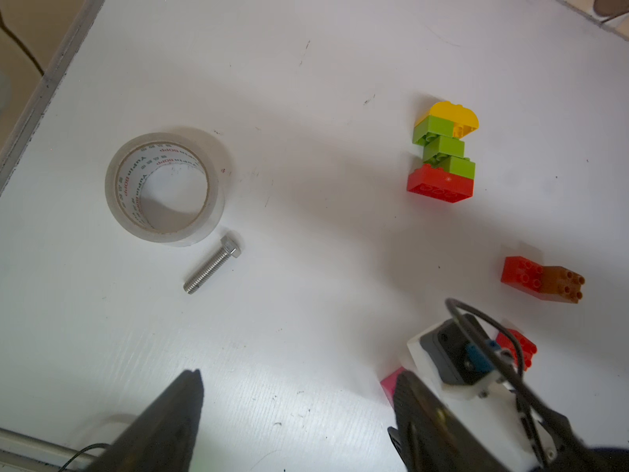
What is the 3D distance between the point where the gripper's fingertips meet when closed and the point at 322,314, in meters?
0.199

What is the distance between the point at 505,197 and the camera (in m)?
0.359

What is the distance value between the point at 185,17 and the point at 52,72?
0.495 ft

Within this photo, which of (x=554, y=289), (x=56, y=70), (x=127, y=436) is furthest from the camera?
(x=554, y=289)

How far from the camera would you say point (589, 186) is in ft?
1.277

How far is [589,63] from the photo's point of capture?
0.417 metres

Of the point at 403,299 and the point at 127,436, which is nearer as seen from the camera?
the point at 127,436

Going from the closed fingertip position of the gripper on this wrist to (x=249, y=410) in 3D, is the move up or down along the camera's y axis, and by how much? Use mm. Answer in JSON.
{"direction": "down", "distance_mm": 116}

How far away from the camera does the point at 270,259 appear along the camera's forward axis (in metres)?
0.286

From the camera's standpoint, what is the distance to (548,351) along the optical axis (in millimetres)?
346

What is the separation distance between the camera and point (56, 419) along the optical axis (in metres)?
0.228

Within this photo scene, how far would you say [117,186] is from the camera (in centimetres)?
22.1

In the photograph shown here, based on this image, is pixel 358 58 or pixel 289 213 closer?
pixel 289 213

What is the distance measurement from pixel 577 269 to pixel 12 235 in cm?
65.2

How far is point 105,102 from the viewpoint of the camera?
26.6 centimetres

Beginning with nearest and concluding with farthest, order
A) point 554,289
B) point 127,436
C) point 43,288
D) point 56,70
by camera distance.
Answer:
point 127,436
point 43,288
point 56,70
point 554,289

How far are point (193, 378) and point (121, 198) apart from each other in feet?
0.670

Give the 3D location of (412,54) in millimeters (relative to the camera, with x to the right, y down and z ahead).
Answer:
(128, -225, 355)

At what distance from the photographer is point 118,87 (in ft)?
0.888

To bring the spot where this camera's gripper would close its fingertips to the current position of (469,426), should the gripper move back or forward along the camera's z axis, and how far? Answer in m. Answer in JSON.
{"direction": "forward", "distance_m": 0.082}

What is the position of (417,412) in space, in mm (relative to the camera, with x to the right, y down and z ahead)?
(30, 48, 79)

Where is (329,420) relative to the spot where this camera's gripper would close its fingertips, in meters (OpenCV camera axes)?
(0.021, 0.133, 0.185)

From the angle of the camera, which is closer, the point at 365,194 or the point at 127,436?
the point at 127,436

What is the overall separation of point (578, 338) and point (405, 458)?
1.351 feet

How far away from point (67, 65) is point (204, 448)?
39.7 cm

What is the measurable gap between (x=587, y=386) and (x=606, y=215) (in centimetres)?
21.6

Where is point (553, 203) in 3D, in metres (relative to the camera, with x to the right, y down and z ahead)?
(0.319, -0.041, 0.373)
